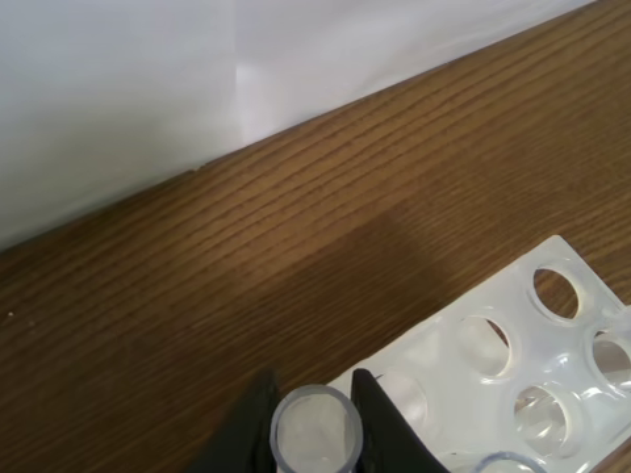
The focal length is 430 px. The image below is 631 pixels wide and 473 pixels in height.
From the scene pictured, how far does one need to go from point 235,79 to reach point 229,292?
0.355ft

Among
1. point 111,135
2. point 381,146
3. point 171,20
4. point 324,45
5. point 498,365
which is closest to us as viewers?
point 498,365

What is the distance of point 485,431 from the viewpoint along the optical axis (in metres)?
0.116

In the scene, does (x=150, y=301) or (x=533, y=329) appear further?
(x=150, y=301)

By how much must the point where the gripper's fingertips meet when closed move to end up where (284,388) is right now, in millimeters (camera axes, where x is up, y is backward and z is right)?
(-36, -104, -14)

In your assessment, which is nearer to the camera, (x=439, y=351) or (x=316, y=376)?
(x=439, y=351)

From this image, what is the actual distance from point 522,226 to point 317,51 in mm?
154

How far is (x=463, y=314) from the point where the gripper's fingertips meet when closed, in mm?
54

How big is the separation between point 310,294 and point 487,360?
0.113m

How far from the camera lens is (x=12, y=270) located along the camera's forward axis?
8.60 inches

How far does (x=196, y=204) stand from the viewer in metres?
0.240

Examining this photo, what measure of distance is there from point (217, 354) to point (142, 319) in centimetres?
4.2

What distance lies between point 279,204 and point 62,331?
0.420 ft

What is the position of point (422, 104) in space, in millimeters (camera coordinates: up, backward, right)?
(89, -285, 72)

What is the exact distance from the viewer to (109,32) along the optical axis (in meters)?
0.164

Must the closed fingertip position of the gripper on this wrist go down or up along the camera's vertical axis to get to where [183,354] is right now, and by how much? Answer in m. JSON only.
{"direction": "down", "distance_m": 0.021}

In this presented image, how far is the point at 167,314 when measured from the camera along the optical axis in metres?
0.213

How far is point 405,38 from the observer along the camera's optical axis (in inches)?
10.28

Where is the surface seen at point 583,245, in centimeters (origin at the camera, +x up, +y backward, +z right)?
(-0.5, -24.5, 15.5)

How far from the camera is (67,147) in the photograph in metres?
0.197

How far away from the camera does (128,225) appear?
9.15 inches

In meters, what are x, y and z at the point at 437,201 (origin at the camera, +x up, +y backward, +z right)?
(0.021, -0.253, 0.072)

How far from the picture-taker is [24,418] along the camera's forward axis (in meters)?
0.191

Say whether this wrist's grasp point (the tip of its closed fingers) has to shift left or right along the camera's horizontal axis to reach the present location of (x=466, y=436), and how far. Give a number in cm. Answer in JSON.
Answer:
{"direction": "right", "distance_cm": 4.1}

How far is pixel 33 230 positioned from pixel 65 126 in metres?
0.071

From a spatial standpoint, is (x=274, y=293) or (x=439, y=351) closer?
(x=439, y=351)

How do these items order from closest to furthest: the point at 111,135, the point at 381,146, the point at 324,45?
the point at 111,135 < the point at 324,45 < the point at 381,146
